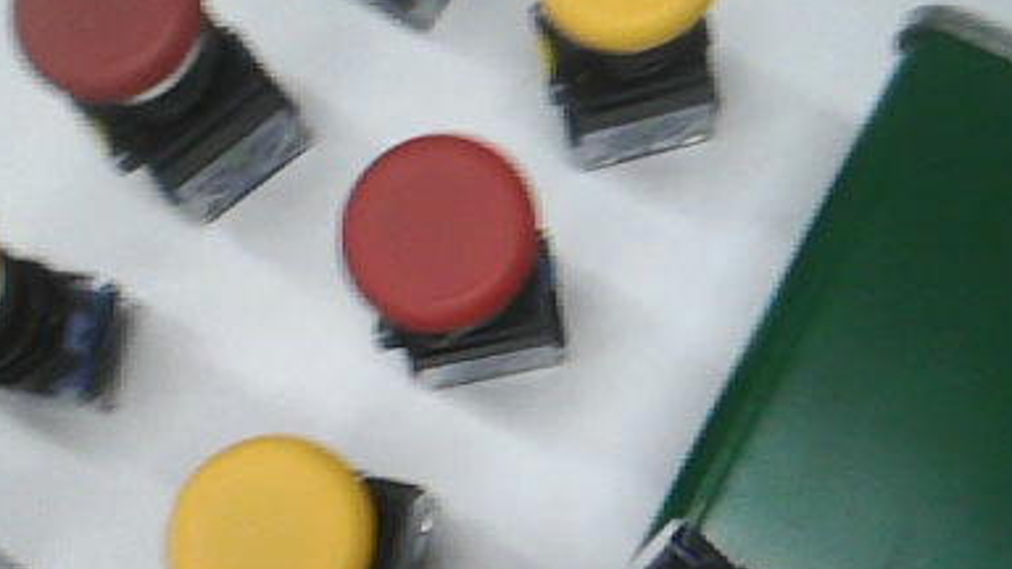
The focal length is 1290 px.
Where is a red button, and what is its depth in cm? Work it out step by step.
Location: (438, 222)
Edges: (396, 146), (483, 320)
Size in the image = sqrt((483 - 396)^2 + (320 - 146)^2) = 195 px
Physical size ≈ 3.8 cm
Distance = focal length * physical size / size in the image = 1290 * 3.8 / 195 = 25.1 cm
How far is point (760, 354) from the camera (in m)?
0.25
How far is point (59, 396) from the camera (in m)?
0.30
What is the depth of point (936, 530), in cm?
23.8
